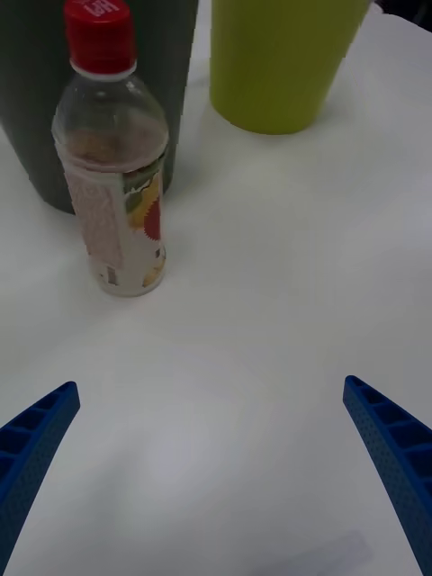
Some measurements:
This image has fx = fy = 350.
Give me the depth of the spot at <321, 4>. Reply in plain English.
339 mm.

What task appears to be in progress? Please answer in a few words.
Possibly reaching for a bottle.

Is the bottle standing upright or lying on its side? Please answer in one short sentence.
The bottle is standing upright.

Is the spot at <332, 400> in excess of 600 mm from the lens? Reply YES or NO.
NO

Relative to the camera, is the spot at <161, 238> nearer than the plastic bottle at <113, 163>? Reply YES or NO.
NO

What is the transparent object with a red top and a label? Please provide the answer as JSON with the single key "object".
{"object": "bottle"}

